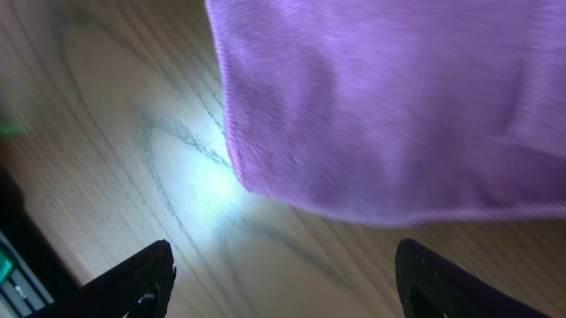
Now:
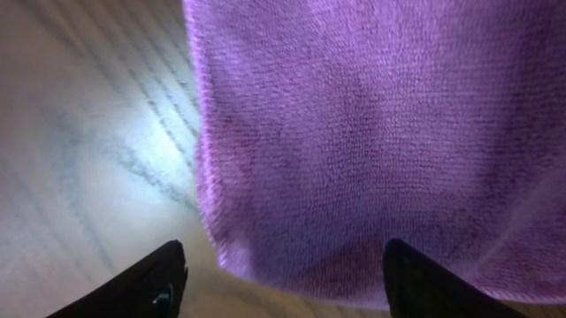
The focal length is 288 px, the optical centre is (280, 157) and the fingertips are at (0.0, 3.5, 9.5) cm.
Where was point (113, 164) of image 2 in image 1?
[175, 139]
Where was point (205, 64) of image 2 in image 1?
[225, 56]
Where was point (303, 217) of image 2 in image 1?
[290, 143]
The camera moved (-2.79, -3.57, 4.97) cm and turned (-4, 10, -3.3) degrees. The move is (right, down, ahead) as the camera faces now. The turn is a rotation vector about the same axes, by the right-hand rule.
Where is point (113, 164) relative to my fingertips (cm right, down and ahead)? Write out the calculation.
Same point in image 1: (175, 139)
Lens distortion: small
With the camera's turn undone = (175, 139) rotated by (4, -10, 3.3) degrees = (114, 108)
Disparity in y = 108 - 164 = -56 px
Pixels from centre = 108 - 157 = -49 px
Depth = (focal length * move down - pixels from centre * move ahead) / disparity = (288 * (-3.57) - (-49) * 4.97) / (-56) = (-1028.16 - (-243.53)) / (-56) = -784.63 / (-56) = 14.0 cm
Right of the camera = (x - centre x) * depth / focal length = (113 - 280) * 14.0 / 288 = -8.1 cm
Down from the camera = (y - centre y) * depth / focal length = (164 - 157) * 14.0 / 288 = 0.3 cm
Offset = (right, down, depth) - fingertips = (-8.1, 0.3, 14.0) - (0.0, 3.5, 9.5) = (-8.1, -3.2, 4.5) cm
Is that point where the fingertips would close? no
